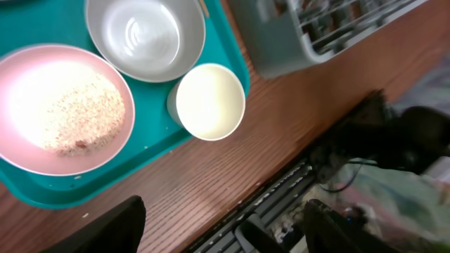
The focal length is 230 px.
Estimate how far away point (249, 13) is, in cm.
31.0
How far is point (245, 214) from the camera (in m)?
0.35
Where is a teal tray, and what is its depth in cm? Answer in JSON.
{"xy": [38, 21], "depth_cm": 23.0}
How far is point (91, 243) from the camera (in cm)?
6.2
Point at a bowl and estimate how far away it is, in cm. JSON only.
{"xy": [148, 31], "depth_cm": 27.3}
